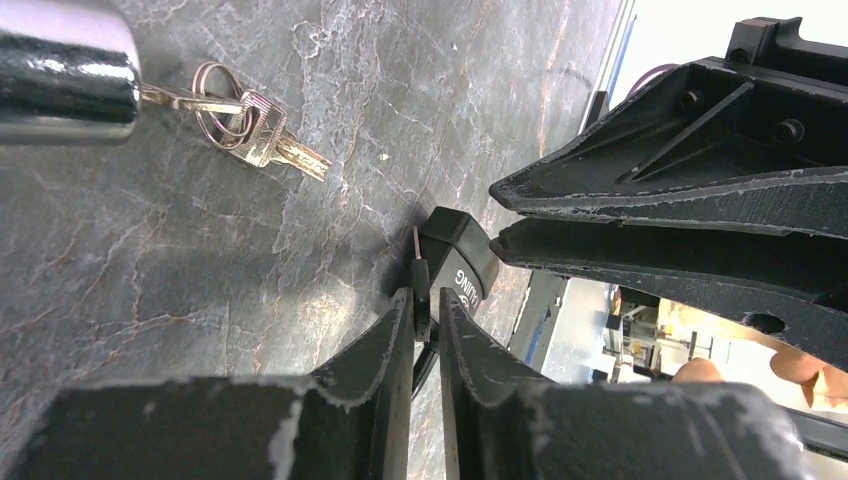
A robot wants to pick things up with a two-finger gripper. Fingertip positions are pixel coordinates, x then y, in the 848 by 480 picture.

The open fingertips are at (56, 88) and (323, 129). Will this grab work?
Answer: No

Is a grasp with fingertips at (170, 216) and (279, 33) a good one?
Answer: Yes

